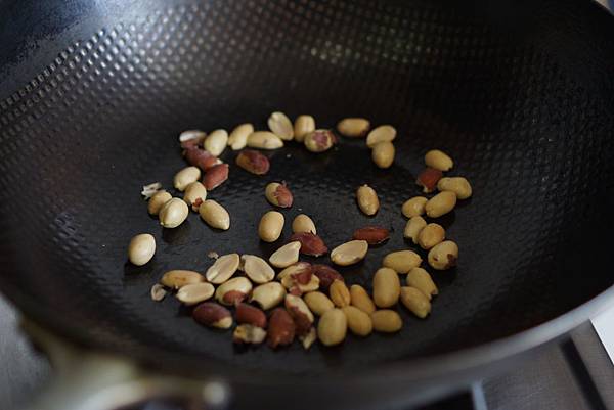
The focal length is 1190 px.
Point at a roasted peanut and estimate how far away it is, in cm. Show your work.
Location: (180, 278)
Edges: (160, 280), (204, 277)
Size in pixels = sqrt((204 - 160)**2 + (280 - 277)**2) = 44 px
Actual size ~ 1.4 cm
Distance from the camera = focal length * actual size / size in pixels = 1190 * 1.4 / 44 = 37.9 cm
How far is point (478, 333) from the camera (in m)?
0.363
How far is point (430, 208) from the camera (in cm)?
40.2
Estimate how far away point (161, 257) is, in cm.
39.1
